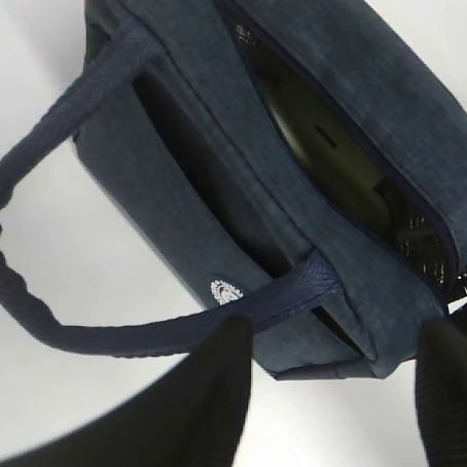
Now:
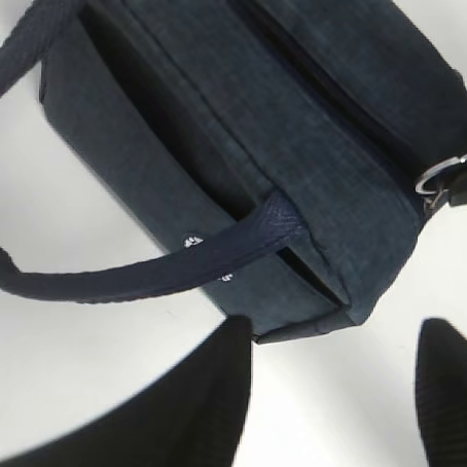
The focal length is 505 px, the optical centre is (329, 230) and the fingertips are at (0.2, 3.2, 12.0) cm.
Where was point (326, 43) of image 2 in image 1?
[353, 92]
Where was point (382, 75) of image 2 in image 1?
[404, 124]
